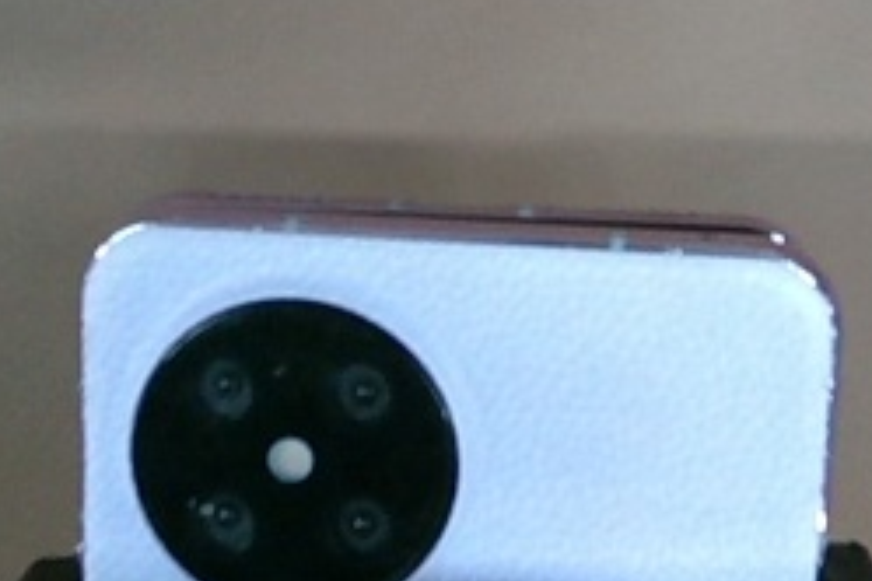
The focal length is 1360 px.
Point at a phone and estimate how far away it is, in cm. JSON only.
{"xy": [457, 491], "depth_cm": 12.5}
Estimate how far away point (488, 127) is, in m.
0.202
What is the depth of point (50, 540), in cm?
21.6
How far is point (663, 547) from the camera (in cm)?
12.7
